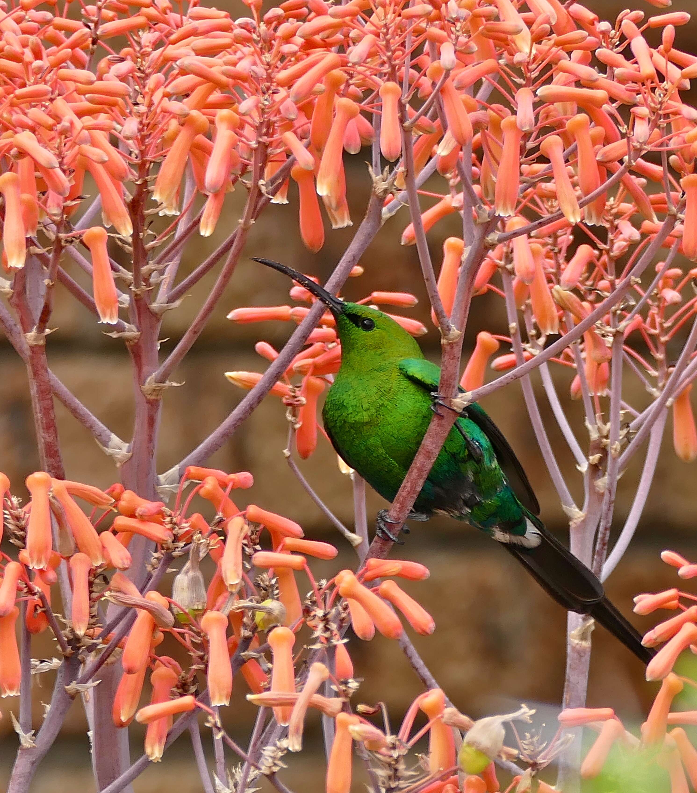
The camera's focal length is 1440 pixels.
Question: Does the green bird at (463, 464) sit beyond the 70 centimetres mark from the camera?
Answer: No

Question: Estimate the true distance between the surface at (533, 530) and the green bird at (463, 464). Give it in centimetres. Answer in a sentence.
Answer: I'd say 3.3 centimetres.

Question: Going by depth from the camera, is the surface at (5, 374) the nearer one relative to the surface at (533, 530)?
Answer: No

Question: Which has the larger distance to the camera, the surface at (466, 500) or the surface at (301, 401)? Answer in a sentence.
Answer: My answer is the surface at (466, 500).

